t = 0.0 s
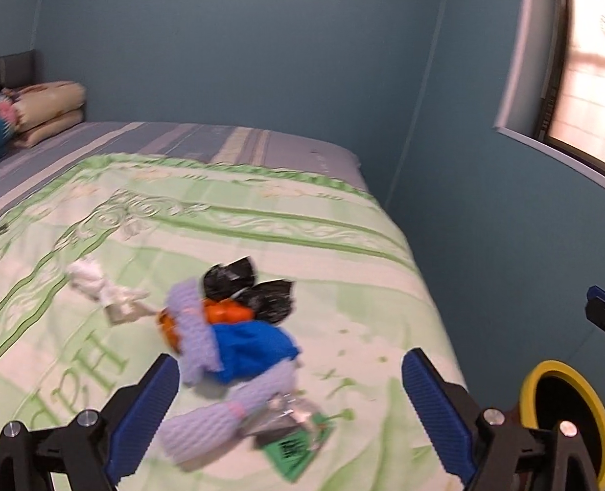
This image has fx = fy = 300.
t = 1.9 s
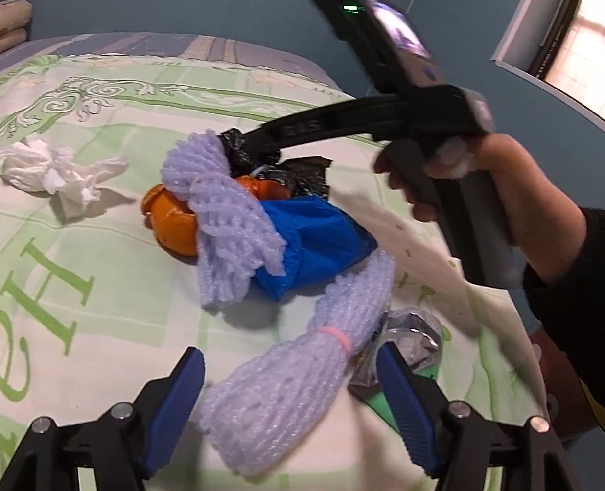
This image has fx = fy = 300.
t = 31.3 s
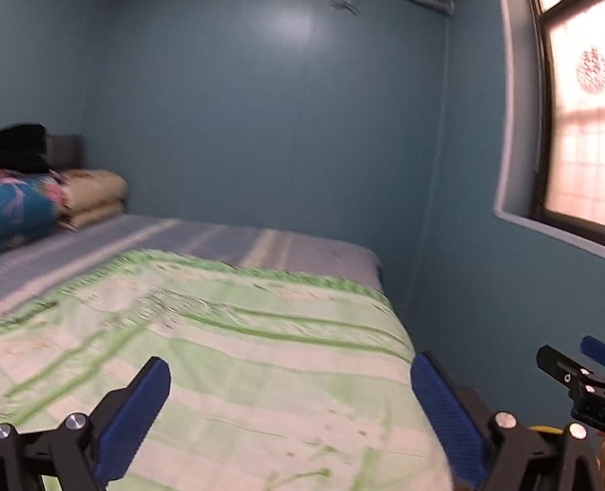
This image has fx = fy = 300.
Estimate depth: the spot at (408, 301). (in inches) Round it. 73 inches or so.
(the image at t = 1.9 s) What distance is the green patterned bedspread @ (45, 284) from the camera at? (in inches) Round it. That's 5 inches.
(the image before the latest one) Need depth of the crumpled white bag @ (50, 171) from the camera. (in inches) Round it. Around 7 inches.
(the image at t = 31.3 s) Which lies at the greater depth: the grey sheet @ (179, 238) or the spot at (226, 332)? The grey sheet @ (179, 238) is further.
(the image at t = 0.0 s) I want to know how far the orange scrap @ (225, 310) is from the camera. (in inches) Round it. The depth is 14 inches.
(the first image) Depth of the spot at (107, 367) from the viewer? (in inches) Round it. Around 11 inches.
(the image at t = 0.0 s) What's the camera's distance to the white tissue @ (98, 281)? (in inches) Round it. It's about 14 inches away.
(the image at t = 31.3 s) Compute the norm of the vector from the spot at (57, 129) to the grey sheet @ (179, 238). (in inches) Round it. About 62 inches apart.
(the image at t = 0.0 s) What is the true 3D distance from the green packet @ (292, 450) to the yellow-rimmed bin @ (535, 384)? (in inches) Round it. 15 inches
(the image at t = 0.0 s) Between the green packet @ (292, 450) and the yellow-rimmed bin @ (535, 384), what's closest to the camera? The green packet is nearer the lens.
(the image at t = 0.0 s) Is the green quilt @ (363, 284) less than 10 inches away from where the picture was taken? no
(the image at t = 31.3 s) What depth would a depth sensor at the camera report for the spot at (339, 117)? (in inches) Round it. Somewhere near 67 inches.
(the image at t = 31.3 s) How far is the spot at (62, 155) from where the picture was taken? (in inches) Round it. 66 inches from the camera.
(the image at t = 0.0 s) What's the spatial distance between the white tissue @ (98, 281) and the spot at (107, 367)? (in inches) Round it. Approximately 6 inches.
